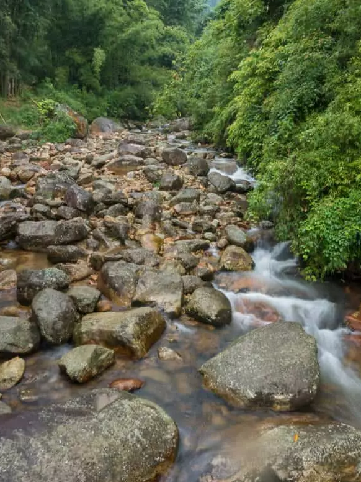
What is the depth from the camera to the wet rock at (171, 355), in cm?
389.5
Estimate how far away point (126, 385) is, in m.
3.436
